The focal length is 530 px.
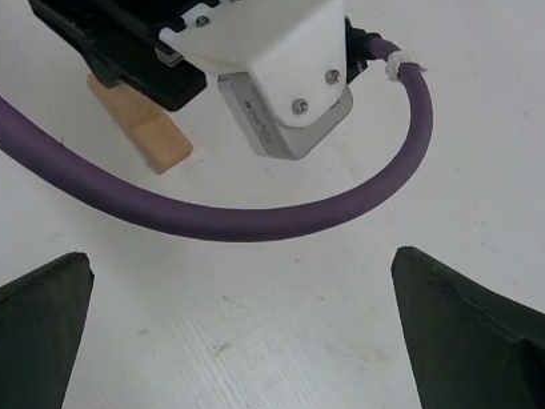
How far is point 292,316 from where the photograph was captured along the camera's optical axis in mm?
378

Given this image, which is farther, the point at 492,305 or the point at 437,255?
the point at 437,255

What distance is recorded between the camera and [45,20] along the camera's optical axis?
0.814ft

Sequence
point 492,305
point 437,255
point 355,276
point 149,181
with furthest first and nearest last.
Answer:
point 437,255
point 355,276
point 149,181
point 492,305

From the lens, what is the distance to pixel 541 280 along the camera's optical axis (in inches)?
17.98

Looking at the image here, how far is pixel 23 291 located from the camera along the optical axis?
109 mm

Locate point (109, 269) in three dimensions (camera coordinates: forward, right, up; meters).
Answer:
(0.350, -0.109, -0.044)

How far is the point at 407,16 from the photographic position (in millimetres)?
513

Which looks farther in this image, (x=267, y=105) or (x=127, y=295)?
(x=127, y=295)

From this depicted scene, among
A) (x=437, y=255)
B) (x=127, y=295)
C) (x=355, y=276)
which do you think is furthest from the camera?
(x=437, y=255)

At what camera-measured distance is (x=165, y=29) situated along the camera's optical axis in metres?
0.205

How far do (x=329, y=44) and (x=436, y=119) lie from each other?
1.029ft

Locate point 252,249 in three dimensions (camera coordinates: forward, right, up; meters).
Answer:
(0.385, -0.015, -0.033)

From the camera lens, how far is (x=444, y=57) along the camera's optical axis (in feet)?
1.670

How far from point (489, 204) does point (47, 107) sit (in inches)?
14.64

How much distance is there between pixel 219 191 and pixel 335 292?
0.114 metres

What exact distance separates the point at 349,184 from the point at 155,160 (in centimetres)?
15.7

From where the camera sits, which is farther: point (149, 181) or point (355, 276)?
point (355, 276)

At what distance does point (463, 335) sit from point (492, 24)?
530 mm

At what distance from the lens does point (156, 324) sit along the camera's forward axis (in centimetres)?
34.8

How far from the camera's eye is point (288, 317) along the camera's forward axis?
37.7cm

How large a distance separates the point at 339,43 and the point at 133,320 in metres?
0.232

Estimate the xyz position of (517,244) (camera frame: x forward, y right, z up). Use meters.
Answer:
(0.461, 0.213, -0.035)
